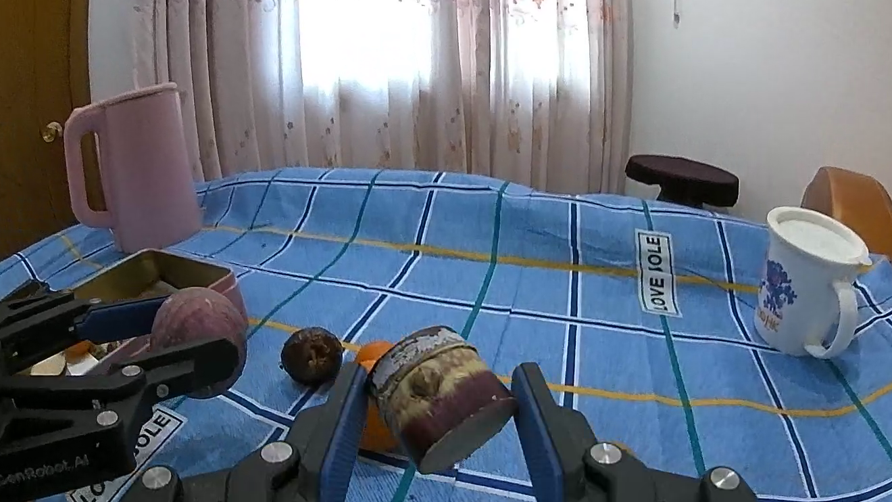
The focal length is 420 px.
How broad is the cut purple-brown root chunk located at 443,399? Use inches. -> 1.2 in
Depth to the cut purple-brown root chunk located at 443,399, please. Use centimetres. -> 9.8 cm
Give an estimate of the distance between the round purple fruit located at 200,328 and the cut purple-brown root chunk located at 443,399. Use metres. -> 0.113 m
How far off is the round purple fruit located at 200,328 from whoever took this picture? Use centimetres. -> 15.1 cm
